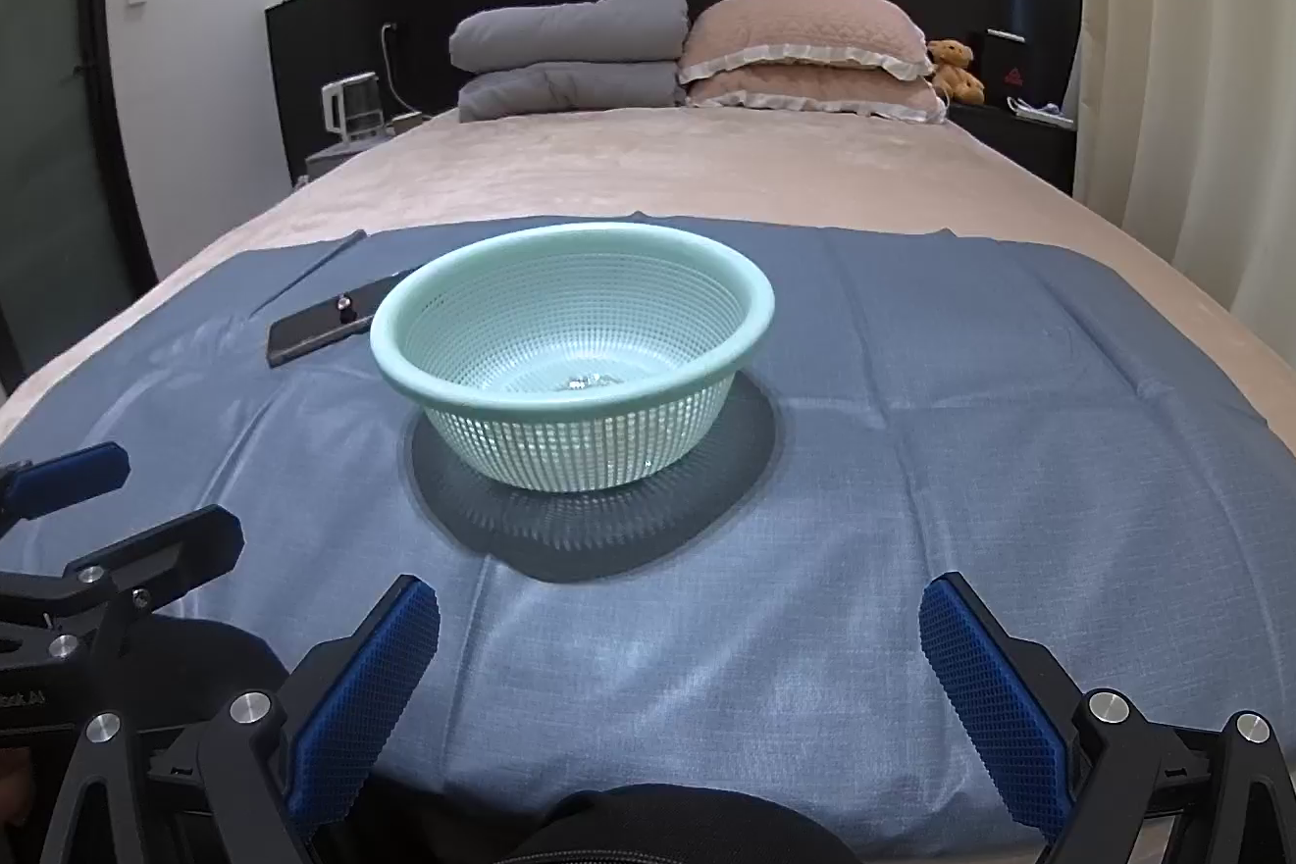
To pick up the pale mint-green perforated plastic basket, how wide is it across? Answer: The breadth of the pale mint-green perforated plastic basket is about 16.4 cm.
